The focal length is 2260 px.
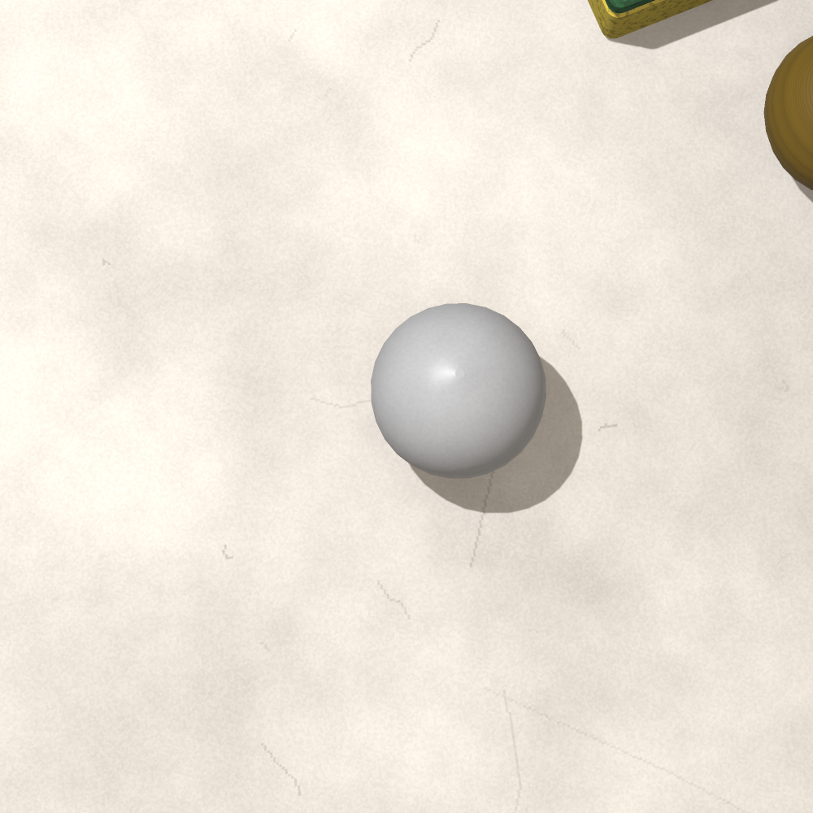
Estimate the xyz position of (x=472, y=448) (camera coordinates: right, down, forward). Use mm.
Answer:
(16, 10, 535)

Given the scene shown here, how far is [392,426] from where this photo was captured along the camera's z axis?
53.9cm

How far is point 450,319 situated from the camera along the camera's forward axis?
538mm

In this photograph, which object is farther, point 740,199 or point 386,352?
point 740,199

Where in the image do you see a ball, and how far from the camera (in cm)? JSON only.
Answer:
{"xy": [458, 390], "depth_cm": 52.9}

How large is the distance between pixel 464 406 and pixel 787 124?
10.8cm

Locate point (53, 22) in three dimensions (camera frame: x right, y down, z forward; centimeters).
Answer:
(-9.2, -10.0, 59.1)

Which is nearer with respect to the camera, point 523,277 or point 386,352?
point 386,352

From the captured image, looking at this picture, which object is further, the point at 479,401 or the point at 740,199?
the point at 740,199

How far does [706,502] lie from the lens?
0.57m

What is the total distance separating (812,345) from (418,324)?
0.348 ft

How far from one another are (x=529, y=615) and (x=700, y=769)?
56mm

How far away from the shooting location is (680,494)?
1.862 ft

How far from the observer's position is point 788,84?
1.812 ft

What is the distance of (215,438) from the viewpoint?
1.872 ft

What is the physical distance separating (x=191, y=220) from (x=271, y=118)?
3.4 centimetres

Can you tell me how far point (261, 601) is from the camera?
22.16 inches

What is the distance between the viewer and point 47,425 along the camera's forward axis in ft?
1.87
